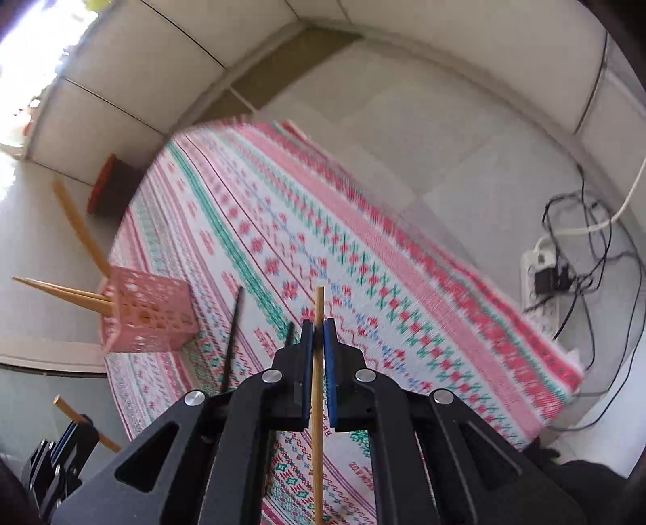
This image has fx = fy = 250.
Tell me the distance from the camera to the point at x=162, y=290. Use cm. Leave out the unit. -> 22.7
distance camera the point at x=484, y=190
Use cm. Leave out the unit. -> 37.4
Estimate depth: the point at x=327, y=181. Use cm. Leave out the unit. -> 21.5
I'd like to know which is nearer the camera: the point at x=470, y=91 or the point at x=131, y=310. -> point at x=131, y=310
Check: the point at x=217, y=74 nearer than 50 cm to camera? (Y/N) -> N
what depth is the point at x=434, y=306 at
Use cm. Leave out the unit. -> 15.3
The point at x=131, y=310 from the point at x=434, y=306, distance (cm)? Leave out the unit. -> 25.2
